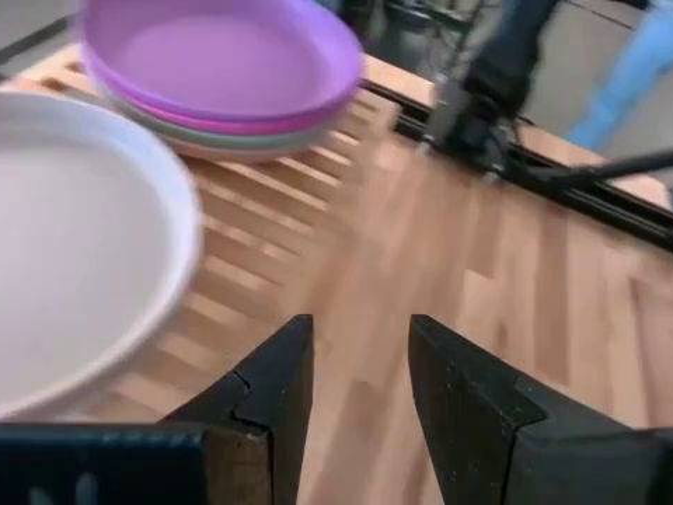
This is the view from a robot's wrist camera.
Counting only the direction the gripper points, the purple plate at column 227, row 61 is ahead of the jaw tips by 268 millimetres.
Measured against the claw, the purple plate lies left.
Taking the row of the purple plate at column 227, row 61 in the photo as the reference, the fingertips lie below it.
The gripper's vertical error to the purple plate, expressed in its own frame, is 77 millimetres up.
